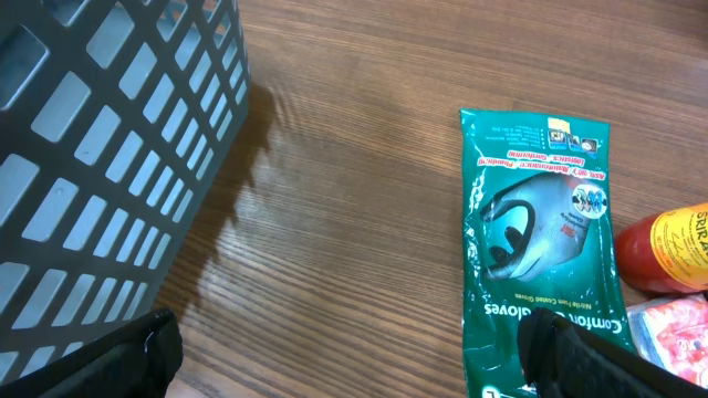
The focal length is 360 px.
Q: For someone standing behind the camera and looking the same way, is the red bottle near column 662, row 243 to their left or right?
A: right
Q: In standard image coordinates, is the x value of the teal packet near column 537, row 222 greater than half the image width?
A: yes
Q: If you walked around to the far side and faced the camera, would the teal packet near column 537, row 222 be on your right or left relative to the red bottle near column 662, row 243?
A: right
